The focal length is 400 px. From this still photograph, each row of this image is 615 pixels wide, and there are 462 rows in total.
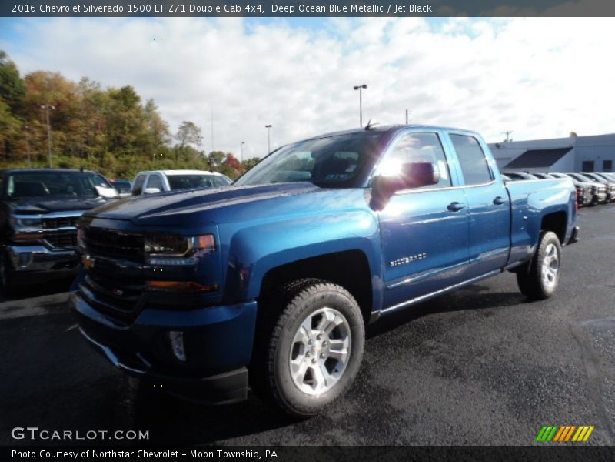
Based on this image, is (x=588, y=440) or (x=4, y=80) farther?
(x=4, y=80)

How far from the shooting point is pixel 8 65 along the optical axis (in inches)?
2440

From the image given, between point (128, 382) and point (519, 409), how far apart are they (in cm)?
274

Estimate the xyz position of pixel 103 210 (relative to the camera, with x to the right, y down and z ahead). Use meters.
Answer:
(-1.34, -0.13, 2.63)

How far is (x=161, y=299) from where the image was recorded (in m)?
2.06

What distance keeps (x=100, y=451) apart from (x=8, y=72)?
255ft

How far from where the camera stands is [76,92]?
222ft

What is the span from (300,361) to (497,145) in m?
63.4

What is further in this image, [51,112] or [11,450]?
[51,112]

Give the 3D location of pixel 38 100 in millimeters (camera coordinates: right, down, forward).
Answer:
(-40772, -19717, 60500)

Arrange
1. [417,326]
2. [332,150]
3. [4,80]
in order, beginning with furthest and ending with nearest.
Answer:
[4,80]
[417,326]
[332,150]

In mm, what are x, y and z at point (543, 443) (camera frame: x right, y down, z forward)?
(1308, 1172, 2213)

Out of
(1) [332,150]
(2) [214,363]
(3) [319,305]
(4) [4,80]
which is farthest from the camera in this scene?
(4) [4,80]

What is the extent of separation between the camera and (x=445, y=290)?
3.49 meters

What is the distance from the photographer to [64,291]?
572 cm

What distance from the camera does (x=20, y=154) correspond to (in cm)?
5147

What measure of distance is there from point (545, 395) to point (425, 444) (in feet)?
3.44

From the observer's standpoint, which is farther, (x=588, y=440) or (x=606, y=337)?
(x=606, y=337)

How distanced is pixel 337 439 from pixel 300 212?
4.38 feet

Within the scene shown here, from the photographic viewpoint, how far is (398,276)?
2.95 metres

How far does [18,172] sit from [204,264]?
19.4 ft

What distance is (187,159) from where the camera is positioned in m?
75.9

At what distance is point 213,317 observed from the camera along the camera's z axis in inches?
79.0
